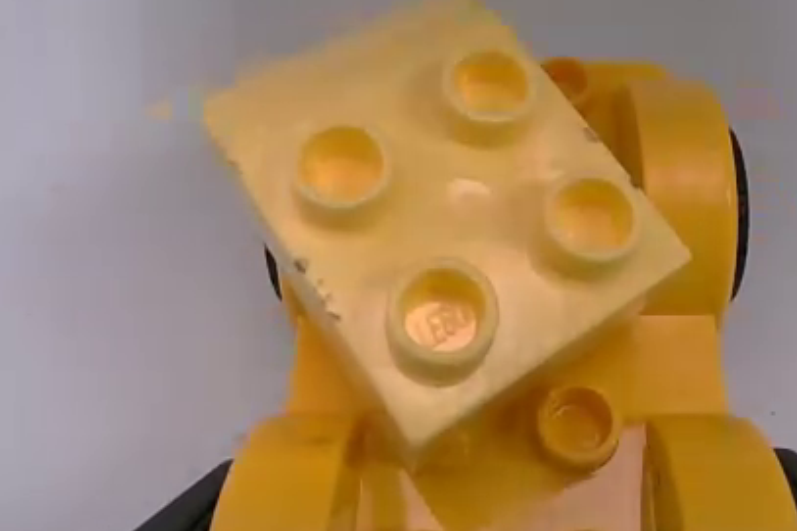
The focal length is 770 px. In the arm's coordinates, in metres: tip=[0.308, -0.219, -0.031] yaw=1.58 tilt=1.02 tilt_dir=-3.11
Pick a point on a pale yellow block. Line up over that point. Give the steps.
Pale yellow block: pixel (445, 234)
Where the gripper would land: (506, 498)
Error right in the image: about -0.004 m
Error up in the image: about 0.016 m
Image right, in the arm's axes = (cos(yaw), sin(yaw)) = (cos(1.58), sin(1.58)) = (-0.009, 1.000)
Image up, in the arm's axes = (-sin(yaw), cos(yaw)) = (-1.000, -0.009)
Move = error right * image right + error up * image up = -0.004 * (-0.009, 1.000) + 0.016 * (-1.000, -0.009) = (-0.016, -0.004) m
Target = tip + move = (0.308, -0.219) + (-0.016, -0.004) = (0.292, -0.223) m
Length of the move = sqrt((-0.016)^2 + (-0.004)^2) = 0.016 m
Lined up before moving (within 0.02 m)? 0.016 < 0.02, so yes
